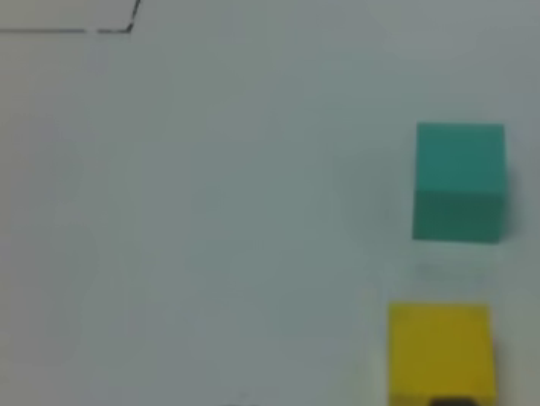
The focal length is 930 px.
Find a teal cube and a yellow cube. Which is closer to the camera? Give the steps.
Teal cube: at (459, 179), depth ≈ 40.9 cm
Yellow cube: at (441, 360), depth ≈ 36.1 cm
Depths: 36.1 < 40.9
Closer: yellow cube
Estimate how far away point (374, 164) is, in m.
0.465
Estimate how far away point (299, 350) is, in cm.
40.1
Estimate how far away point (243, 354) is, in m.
0.400
